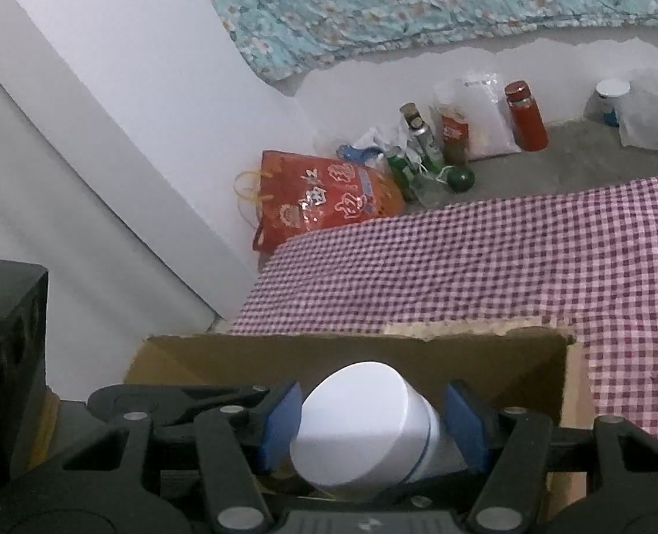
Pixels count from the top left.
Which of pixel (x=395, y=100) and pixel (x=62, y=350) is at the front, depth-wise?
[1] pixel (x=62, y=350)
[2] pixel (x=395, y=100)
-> 1
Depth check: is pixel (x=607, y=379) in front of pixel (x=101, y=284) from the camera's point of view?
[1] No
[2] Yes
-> 2
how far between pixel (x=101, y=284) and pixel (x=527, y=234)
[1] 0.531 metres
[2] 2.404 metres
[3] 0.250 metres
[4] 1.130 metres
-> 4
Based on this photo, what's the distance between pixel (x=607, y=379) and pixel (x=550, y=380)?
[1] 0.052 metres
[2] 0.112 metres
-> 2
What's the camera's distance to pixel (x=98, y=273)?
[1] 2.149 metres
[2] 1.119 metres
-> 2
